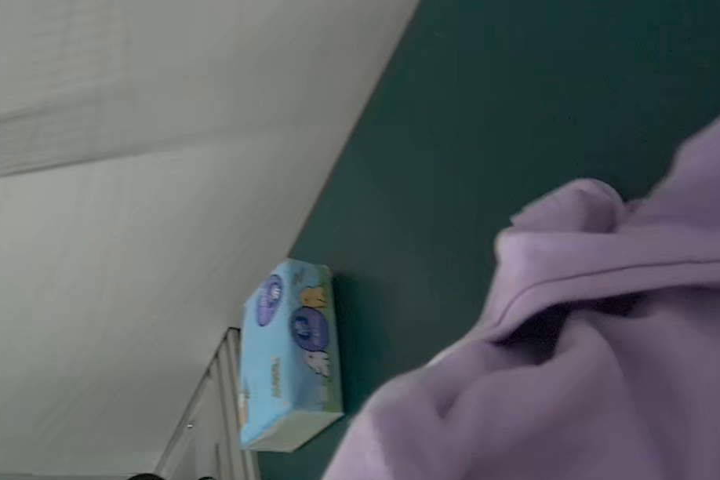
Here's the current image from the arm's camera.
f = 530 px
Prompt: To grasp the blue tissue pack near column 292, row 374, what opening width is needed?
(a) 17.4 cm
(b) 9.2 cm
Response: b

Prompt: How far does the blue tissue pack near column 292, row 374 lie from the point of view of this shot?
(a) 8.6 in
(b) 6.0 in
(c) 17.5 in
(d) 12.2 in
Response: c

